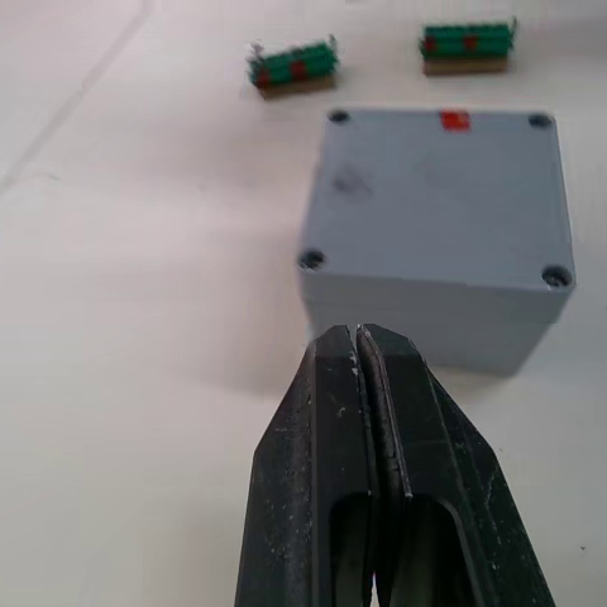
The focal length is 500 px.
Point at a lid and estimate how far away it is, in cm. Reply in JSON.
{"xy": [439, 197], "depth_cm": 14.0}
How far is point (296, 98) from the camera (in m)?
0.257
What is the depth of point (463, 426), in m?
0.067
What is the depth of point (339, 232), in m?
0.137
